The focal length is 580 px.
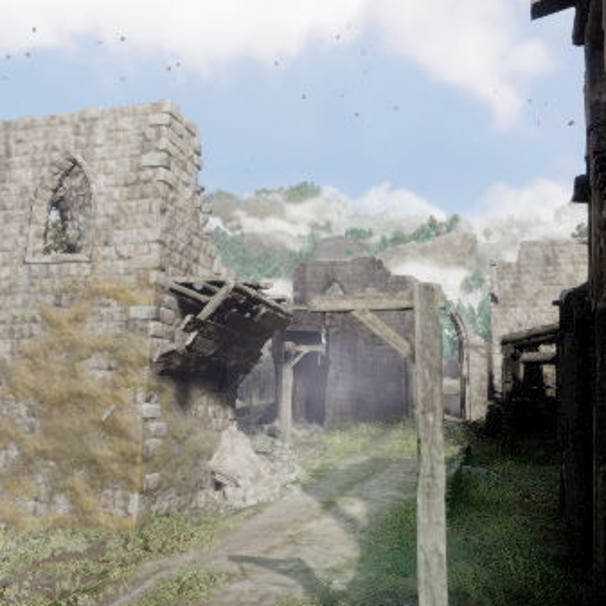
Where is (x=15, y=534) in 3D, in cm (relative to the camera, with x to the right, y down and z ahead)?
(-664, 535, 1363)

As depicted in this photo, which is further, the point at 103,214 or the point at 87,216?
the point at 87,216

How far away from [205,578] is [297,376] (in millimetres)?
26341

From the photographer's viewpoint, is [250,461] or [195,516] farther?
[250,461]

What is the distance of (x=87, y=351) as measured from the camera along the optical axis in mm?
15167

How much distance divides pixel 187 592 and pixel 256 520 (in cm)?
499

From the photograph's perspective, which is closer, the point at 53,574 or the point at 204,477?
the point at 53,574

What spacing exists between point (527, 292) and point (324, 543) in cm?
2663

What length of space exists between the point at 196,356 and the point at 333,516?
5.57 metres

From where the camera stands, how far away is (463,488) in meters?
18.8

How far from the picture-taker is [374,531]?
45.2 feet

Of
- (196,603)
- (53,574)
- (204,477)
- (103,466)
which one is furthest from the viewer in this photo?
(204,477)

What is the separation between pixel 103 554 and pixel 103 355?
4812 millimetres

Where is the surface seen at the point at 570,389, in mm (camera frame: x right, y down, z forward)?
(5739, 1837, 12248)

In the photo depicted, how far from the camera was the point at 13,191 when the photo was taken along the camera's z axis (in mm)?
16824

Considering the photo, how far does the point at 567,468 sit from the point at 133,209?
12246mm

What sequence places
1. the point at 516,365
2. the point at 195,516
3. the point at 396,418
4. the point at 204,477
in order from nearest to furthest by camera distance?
the point at 195,516 < the point at 204,477 < the point at 516,365 < the point at 396,418

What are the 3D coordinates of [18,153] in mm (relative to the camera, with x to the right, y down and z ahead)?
(-8364, -4415, 17023)

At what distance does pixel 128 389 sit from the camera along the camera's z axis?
14668mm

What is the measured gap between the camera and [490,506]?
651 inches

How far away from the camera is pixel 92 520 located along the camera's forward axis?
14.3 m

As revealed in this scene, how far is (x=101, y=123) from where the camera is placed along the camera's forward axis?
16.4 meters

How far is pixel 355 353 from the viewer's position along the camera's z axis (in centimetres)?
3715
